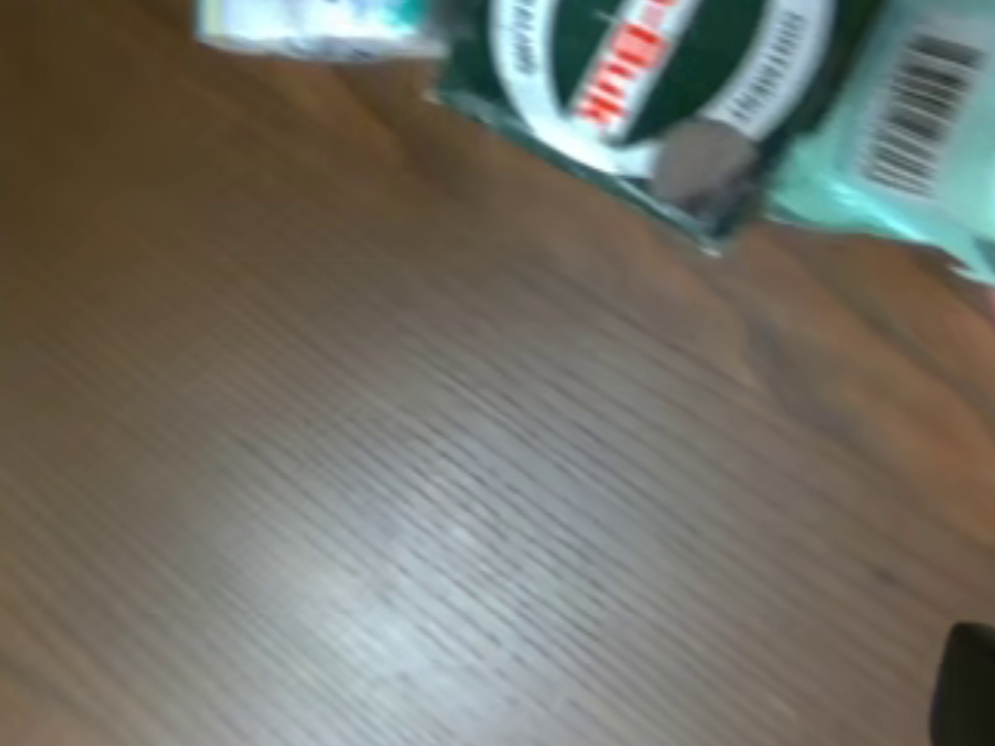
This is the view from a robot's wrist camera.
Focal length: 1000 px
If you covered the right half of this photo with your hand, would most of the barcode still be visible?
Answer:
No
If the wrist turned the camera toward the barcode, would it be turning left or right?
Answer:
Right
